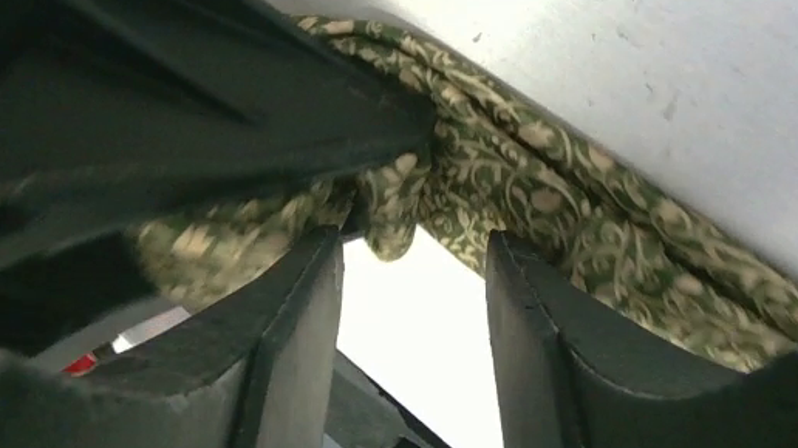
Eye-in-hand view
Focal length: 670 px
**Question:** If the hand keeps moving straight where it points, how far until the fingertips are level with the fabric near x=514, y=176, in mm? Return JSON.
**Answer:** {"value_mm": 6}

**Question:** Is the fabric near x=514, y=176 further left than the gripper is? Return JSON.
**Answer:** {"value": false}

